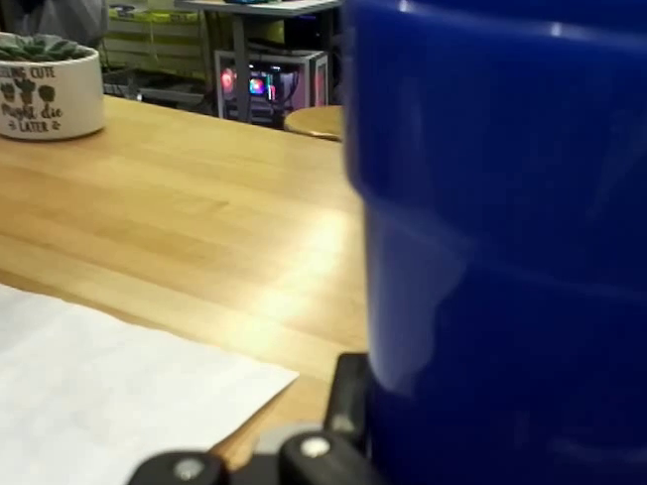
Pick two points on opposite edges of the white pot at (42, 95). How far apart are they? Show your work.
Actual size: about 5.7 cm
Edges: (41, 62), (47, 139)
Size in pixels = sqrt((47 - 41)^2 + (139 - 62)^2) = 77 px
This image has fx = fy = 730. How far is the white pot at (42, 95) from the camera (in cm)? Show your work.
Depth = focal length * actual size / size in pixels = 730 * 5.7 / 77 = 54.0 cm
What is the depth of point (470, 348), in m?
0.10
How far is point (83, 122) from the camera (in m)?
0.57
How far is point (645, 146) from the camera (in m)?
0.07
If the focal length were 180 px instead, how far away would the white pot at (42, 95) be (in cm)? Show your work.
Depth = focal length * actual size / size in pixels = 180 * 5.7 / 77 = 13.3 cm
